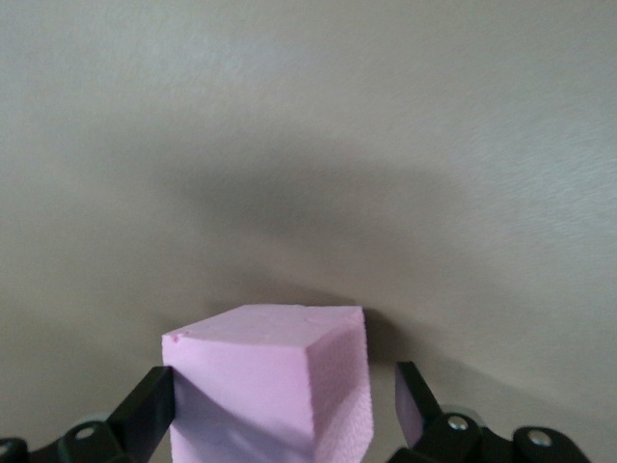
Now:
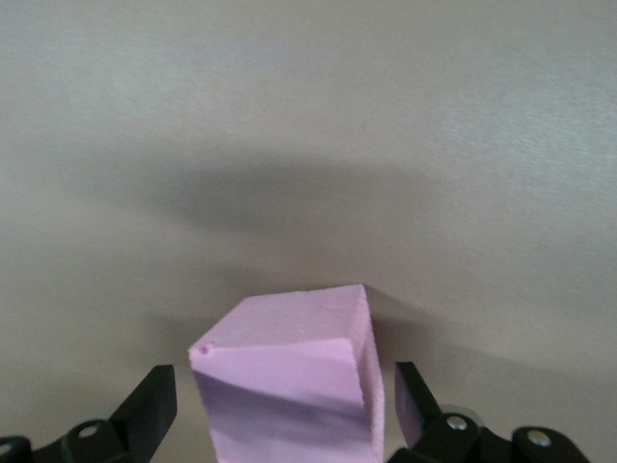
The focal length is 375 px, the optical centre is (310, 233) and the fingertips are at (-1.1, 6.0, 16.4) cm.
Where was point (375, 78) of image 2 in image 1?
[410, 80]
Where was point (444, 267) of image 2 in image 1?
[451, 290]
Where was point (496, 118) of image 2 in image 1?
[530, 142]
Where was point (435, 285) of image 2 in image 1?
[439, 307]
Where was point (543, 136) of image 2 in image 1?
[575, 168]
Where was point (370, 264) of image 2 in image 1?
[375, 280]
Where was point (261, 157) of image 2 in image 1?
[280, 146]
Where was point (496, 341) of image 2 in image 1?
[494, 366]
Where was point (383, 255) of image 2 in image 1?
[389, 270]
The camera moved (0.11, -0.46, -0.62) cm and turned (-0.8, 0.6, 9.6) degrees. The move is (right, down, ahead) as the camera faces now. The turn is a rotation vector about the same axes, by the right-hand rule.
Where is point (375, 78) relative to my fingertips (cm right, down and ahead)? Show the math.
Same point in image 1: (410, 80)
Lens distortion: small
With the camera's turn undone = (410, 80) rotated by (0.8, -0.6, -9.6) degrees = (379, 60)
Parallax in y = 60 - 78 = -18 px
Pixels from centre = 60 - 233 = -173 px
Depth = (focal length × move down - pixels from centre × move ahead) / parallax = (375 × (-0.46) - (-173) × (-0.62)) / (-18) = (-172.5 - 107.26) / (-18) = -279.76 / (-18) = 15.5 cm
Right of the camera = (x - centre x) × depth / focal length = (375 - 310) × 15.5 / 375 = 2.7 cm
Down from the camera = (y - centre y) × depth / focal length = (78 - 233) × 15.5 / 375 = -6.4 cm
Offset = (right, down, depth) - fingertips = (2.7, -6.4, 15.5) - (-1.1, 6.0, 16.4) = (3.8, -12.4, -0.9) cm
Between the fingers? no
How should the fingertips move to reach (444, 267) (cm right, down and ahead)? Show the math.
Same point in image 1: (451, 290)
Lens distortion: small
With the camera's turn undone = (451, 290) rotated by (0.8, -0.6, -9.6) degrees = (453, 261)
Parallax in x = 453 - 444 = 9 px, too small to triangulate
Depth ≈ 17.2 cm
Right of the camera = (x - centre x) × depth / focal length = (444 - 310) × 17.2 / 375 = 6.1 cm
Down from the camera = (y - centre y) × depth / focal length = (267 - 233) × 17.2 / 375 = 1.6 cm
Offset = (right, down, depth) - fingertips = (6.1, 1.6, 17.2) - (-1.1, 6.0, 16.4) = (7.2, -4.4, 0.8) cm
Between the fingers? no
